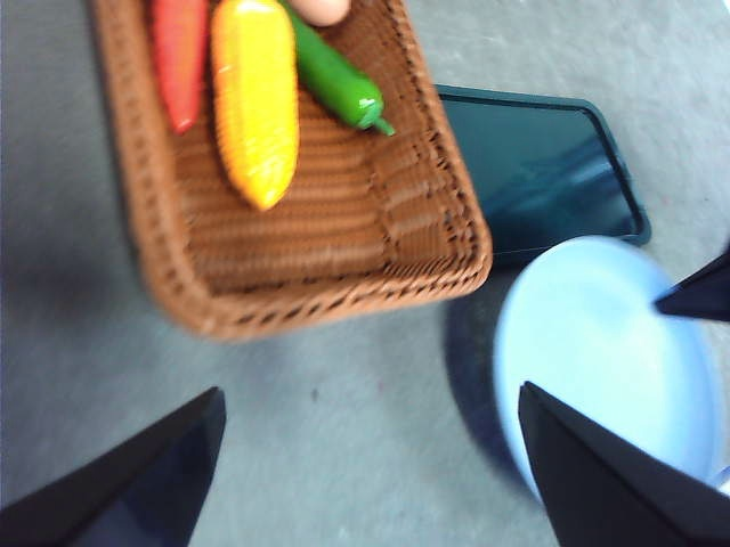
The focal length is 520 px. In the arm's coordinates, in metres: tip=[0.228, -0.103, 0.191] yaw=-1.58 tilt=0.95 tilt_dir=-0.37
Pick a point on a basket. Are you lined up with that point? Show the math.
Basket: at (177, 279)
Going straight down, the gripper lands at: (225, 487)
Gap right in the image ≈ -0.045 m
Gap up in the image ≈ 0.073 m
Image right, in the arm's axes = (cos(yaw), sin(yaw)) = (cos(-1.58), sin(-1.58)) = (-0.009, -1.000)
Image up, in the arm's axes = (-sin(yaw), cos(yaw)) = (1.000, -0.009)
Move = gap right × image right + gap up × image up = -0.045 × (-0.009, -1.000) + 0.073 × (1.000, -0.009) = (0.073, 0.044) m
Goal = tip + move = (0.228, -0.103) + (0.073, 0.044) = (0.301, -0.059) m
Distance to move = √(0.073² + 0.044²) = 0.085 m
Lined up (within 0.02 m)? 0.085 ≥ 0.02, so no
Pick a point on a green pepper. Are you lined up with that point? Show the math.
Green pepper: at (333, 78)
Going straight down, the gripper lands at: (225, 487)
Gap right in the image ≈ 0.027 m
Gap up in the image ≈ 0.246 m
Image right, in the arm's axes = (cos(yaw), sin(yaw)) = (cos(-1.58), sin(-1.58)) = (-0.009, -1.000)
Image up, in the arm's axes = (-sin(yaw), cos(yaw)) = (1.000, -0.009)
Move = gap right × image right + gap up × image up = 0.027 × (-0.009, -1.000) + 0.246 × (1.000, -0.009) = (0.246, -0.029) m
Goal = tip + move = (0.228, -0.103) + (0.246, -0.029) = (0.474, -0.132) m
Distance to move = √(0.246² + (-0.029)²) = 0.248 m
Lined up (within 0.02 m)? 0.248 ≥ 0.02, so no
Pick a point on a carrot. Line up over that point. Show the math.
Carrot: at (180, 58)
Going straight down, the gripper lands at: (225, 487)
Gap right in the image ≈ -0.065 m
Gap up in the image ≈ 0.218 m
Image right, in the arm's axes = (cos(yaw), sin(yaw)) = (cos(-1.58), sin(-1.58)) = (-0.009, -1.000)
Image up, in the arm's axes = (-sin(yaw), cos(yaw)) = (1.000, -0.009)
Move = gap right × image right + gap up × image up = -0.065 × (-0.009, -1.000) + 0.218 × (1.000, -0.009) = (0.219, 0.063) m
Goal = tip + move = (0.228, -0.103) + (0.219, 0.063) = (0.447, -0.040) m
Distance to move = √(0.219² + 0.063²) = 0.228 m
Lined up to begin with (within 0.02 m)? 0.228 ≥ 0.02, so no
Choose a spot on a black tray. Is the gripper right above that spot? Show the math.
Black tray: at (536, 171)
Going straight down, the gripper lands at: (225, 487)
Gap right in the image ≈ 0.239 m
Gap up in the image ≈ 0.274 m
Image right, in the arm's axes = (cos(yaw), sin(yaw)) = (cos(-1.58), sin(-1.58)) = (-0.009, -1.000)
Image up, in the arm's axes = (-sin(yaw), cos(yaw)) = (1.000, -0.009)
Move = gap right × image right + gap up × image up = 0.239 × (-0.009, -1.000) + 0.274 × (1.000, -0.009) = (0.272, -0.241) m
Goal = tip + move = (0.228, -0.103) + (0.272, -0.241) = (0.500, -0.344) m
Distance to move = √(0.272² + (-0.241)²) = 0.363 m
Lined up (within 0.02 m)? 0.363 ≥ 0.02, so no
